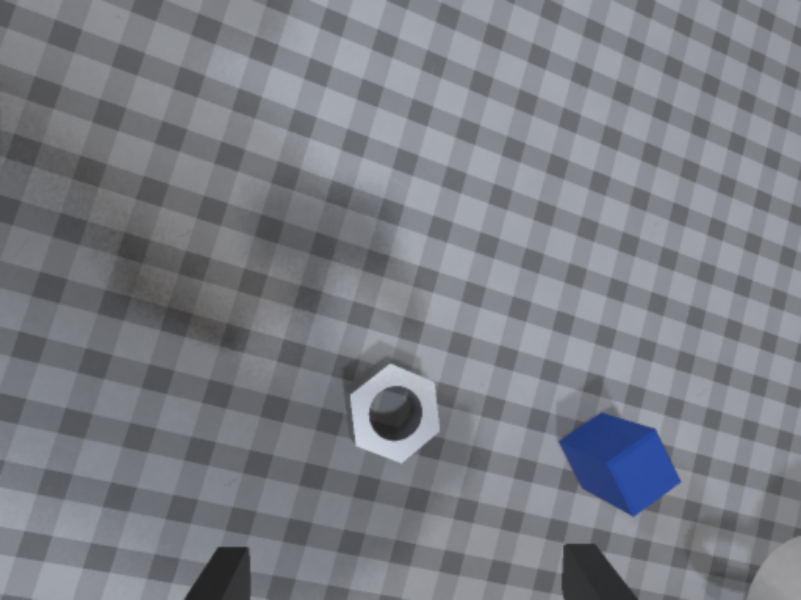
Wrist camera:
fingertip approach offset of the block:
8.6 centimetres.
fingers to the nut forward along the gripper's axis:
9.8 centimetres.
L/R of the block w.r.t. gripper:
Right.
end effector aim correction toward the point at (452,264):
Right by 2.3 centimetres and up by 5.1 centimetres.
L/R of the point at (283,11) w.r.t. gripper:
Left.
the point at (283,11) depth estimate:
21.4 centimetres.
